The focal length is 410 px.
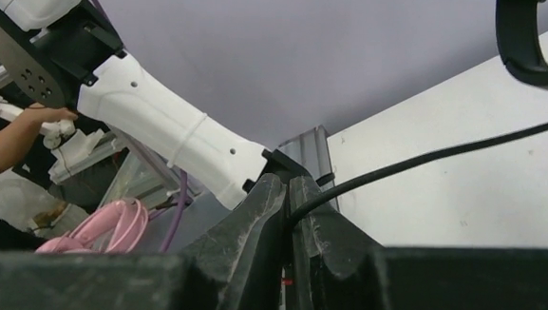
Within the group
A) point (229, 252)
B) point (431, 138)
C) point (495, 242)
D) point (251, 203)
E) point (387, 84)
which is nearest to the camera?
point (229, 252)

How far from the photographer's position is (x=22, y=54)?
385 millimetres

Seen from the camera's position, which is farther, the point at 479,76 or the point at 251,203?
the point at 479,76

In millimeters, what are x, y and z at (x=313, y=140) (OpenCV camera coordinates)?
(72, -27, 733)

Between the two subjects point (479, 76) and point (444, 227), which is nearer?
point (444, 227)

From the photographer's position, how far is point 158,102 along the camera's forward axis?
42.0 centimetres

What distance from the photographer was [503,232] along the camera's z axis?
0.411 meters

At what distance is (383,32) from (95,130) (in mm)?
1075

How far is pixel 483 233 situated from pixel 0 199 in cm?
267.1

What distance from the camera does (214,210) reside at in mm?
740

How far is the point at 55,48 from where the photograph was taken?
392 mm

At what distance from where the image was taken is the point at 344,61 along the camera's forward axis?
2.240ft

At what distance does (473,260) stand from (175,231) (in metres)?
0.757

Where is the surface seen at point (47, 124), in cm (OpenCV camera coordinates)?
(-69.2, -9.6, 129.1)

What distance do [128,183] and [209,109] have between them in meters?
0.421

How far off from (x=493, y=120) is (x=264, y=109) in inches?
14.73

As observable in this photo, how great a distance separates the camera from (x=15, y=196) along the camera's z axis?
96.29 inches

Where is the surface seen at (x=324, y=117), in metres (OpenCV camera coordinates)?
(0.093, -0.069, 0.746)

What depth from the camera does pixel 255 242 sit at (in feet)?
0.283

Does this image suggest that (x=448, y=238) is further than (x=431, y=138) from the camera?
No

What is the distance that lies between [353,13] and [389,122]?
0.182m

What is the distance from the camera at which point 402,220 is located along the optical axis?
49.7 centimetres

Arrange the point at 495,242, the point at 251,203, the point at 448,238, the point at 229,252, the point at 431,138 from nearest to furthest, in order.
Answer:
1. the point at 229,252
2. the point at 251,203
3. the point at 495,242
4. the point at 448,238
5. the point at 431,138
